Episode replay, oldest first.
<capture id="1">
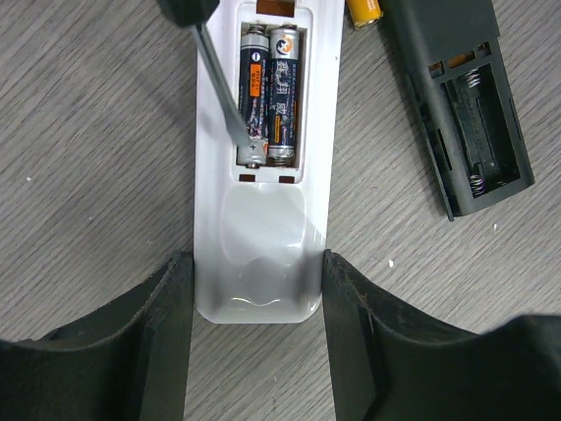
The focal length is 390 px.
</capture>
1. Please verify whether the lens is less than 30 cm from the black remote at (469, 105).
yes
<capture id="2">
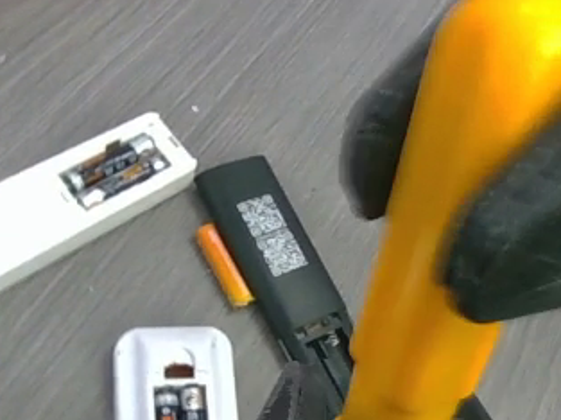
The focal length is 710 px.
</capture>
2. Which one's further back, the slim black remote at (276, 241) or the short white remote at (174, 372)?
slim black remote
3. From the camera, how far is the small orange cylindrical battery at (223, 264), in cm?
33.7
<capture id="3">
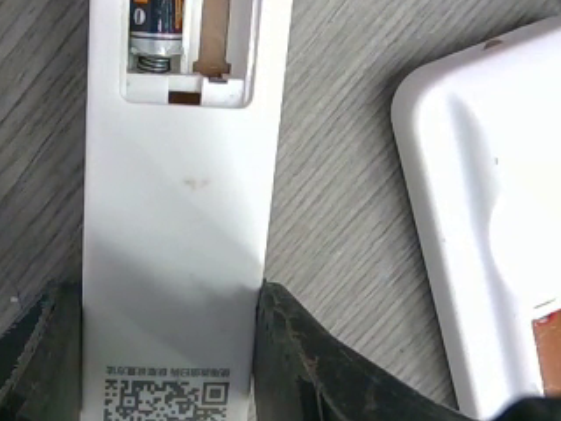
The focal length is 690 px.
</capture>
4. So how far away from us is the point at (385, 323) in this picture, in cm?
17.5
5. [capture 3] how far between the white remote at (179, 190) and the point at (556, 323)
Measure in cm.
10.5
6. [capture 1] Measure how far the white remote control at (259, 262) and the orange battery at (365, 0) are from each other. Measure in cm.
10.1
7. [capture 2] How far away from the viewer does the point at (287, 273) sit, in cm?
33.8
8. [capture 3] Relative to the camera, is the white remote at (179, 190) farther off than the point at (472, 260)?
no
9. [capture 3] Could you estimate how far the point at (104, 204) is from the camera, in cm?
12.2
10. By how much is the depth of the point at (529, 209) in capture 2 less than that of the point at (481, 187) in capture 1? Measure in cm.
9.2
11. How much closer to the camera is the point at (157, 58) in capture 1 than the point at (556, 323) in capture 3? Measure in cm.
3.9
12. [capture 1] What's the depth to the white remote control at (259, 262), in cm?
13.8
